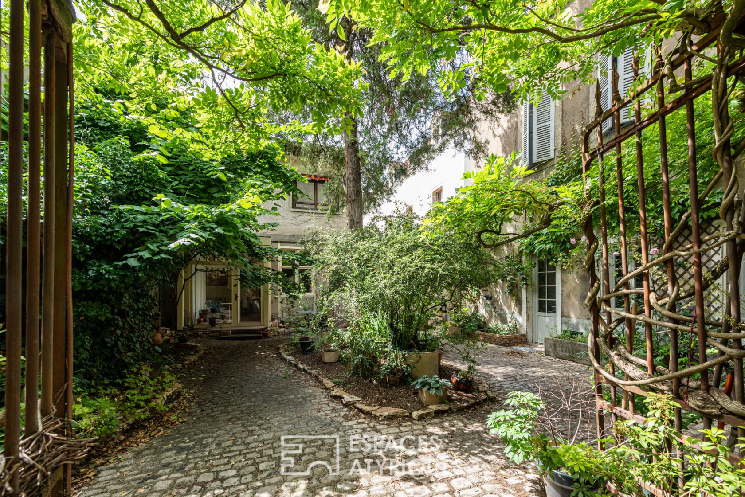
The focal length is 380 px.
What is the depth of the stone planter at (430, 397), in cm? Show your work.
Edges: (418, 396), (446, 397)
Physical size ≈ 37.1 cm
Apparent size = √((446 − 418)² + (397 − 396)²) = 28 px
Distance = focal length × physical size ÷ apparent size = 380 × 37.1 ÷ 28 = 503.5 cm
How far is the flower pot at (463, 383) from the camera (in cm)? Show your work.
Edges: (450, 378), (471, 387)
Physical size ≈ 34.4 cm
Apparent size = √((471 − 450)² + (387 − 378)²) = 23 px
Distance = focal length × physical size ÷ apparent size = 380 × 34.4 ÷ 23 = 568.3 cm
